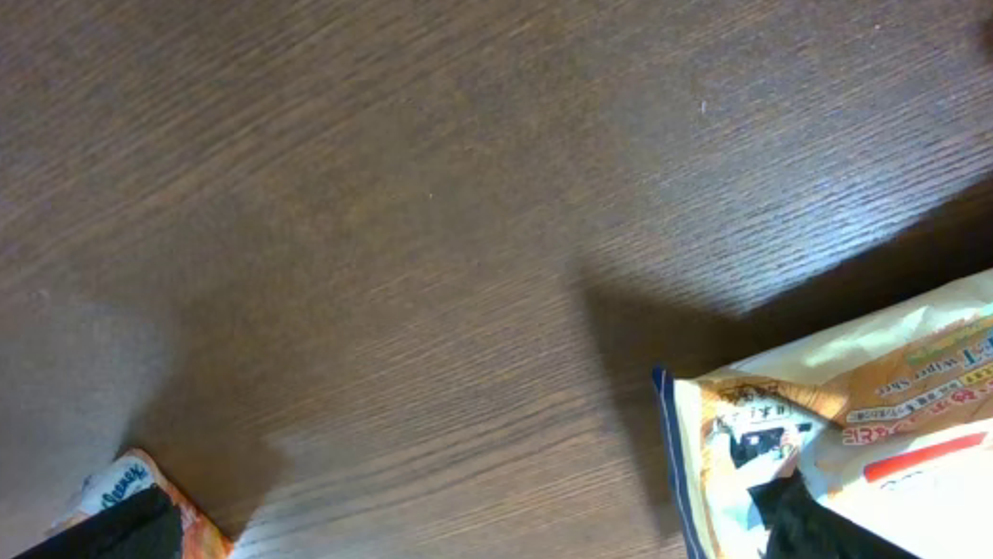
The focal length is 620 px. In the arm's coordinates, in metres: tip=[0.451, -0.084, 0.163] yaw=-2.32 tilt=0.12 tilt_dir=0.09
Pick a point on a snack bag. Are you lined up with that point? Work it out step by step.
Snack bag: pixel (919, 405)
Spot straight below the gripper: (510, 243)
Gap right in the image: about 0.146 m
Gap up in the image: about -0.042 m
Image right, in the arm's axes = (cos(yaw), sin(yaw)) = (cos(-2.32), sin(-2.32)) = (-0.681, -0.732)
Image up, in the arm's axes = (-sin(yaw), cos(yaw)) = (0.732, -0.681)
Move = gap right * image right + gap up * image up = 0.146 * (-0.681, -0.732) + (-0.042) * (0.732, -0.681) = (-0.130, -0.078) m
New position = tip + move = (0.451, -0.084) + (-0.130, -0.078) = (0.321, -0.162) m
Distance to move = sqrt((-0.130)^2 + (-0.078)^2) = 0.152 m
Lined up (within 0.02 m)? 0.152 >= 0.02, so no
